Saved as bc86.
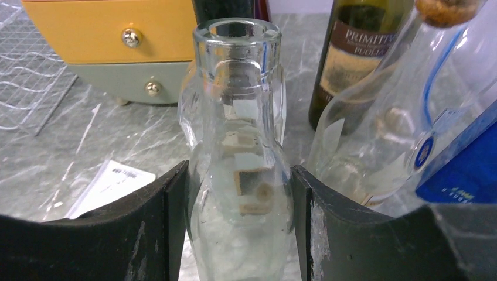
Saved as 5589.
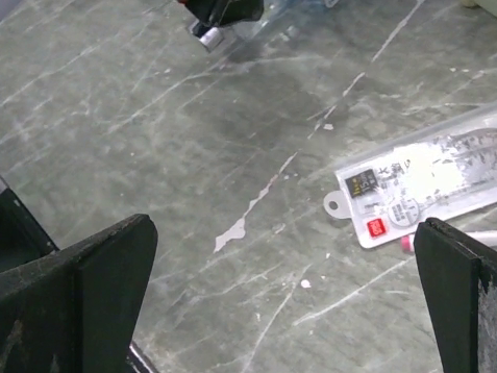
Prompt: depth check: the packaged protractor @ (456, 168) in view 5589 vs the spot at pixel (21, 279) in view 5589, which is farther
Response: packaged protractor @ (456, 168) in view 5589

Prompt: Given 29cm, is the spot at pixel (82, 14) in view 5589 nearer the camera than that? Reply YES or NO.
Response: NO.

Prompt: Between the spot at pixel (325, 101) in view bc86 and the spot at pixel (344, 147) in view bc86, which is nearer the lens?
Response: spot at pixel (344, 147) in view bc86

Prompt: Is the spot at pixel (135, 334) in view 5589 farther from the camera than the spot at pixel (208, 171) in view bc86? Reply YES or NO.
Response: YES.

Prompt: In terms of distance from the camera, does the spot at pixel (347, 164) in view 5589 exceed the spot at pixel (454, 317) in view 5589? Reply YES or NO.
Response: YES.

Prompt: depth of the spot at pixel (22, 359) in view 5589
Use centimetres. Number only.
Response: 8.6

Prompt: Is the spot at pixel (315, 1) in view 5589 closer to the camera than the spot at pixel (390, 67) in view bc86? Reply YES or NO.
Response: NO.

